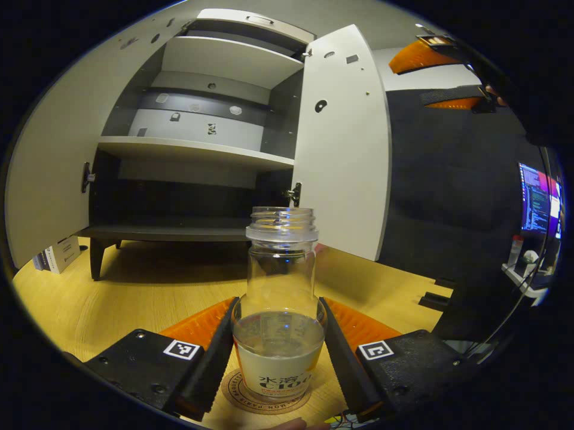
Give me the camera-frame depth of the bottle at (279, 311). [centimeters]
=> 9.6 cm or so.
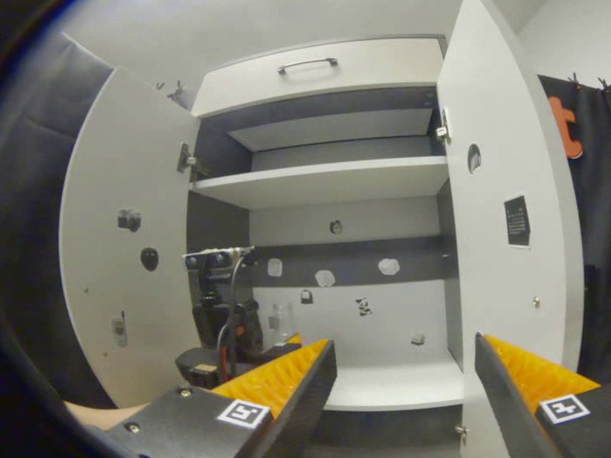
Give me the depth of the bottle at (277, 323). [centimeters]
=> 69.3 cm or so.
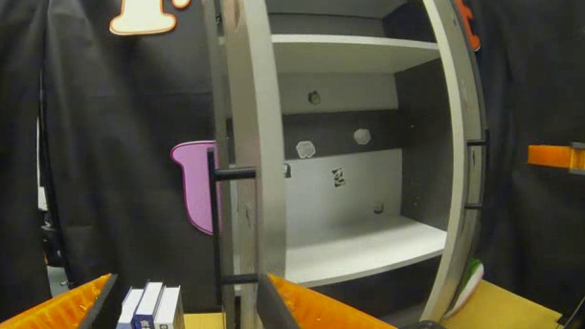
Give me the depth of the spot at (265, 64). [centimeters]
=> 17.7 cm or so.
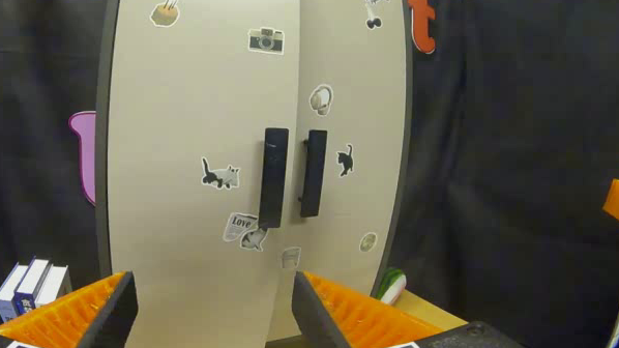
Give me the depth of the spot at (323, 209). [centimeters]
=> 54.5 cm or so.
